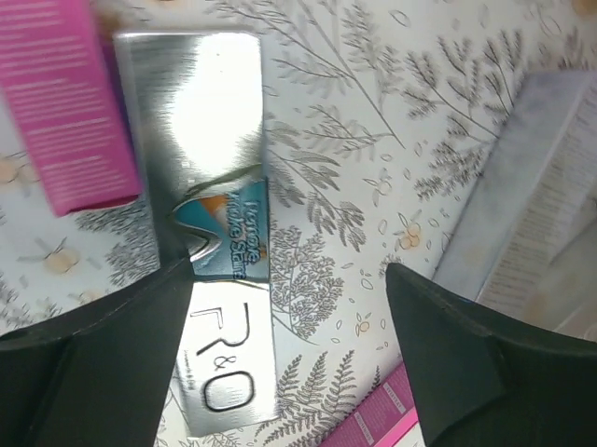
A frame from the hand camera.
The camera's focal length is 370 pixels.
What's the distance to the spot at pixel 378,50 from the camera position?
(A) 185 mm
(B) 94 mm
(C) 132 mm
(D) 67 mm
A
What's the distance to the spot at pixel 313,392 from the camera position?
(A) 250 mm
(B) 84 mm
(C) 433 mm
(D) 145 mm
A
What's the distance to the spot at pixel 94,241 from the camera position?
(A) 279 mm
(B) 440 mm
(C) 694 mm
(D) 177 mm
D
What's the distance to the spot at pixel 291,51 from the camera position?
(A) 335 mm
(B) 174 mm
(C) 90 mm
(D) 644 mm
B
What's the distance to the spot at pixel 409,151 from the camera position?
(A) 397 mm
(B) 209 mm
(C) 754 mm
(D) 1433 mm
B
